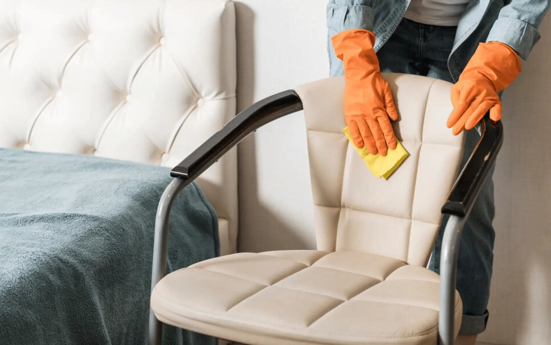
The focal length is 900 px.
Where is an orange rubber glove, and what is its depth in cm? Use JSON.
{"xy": [365, 92], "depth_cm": 180.5}
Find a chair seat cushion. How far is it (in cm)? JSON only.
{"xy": [305, 299], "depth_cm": 158.0}
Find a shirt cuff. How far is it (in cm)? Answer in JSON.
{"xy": [514, 34], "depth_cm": 181.7}
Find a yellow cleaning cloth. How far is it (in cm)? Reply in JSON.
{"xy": [379, 160], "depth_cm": 182.0}
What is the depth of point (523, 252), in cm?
222.7
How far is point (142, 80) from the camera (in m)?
2.338
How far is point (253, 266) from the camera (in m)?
1.723
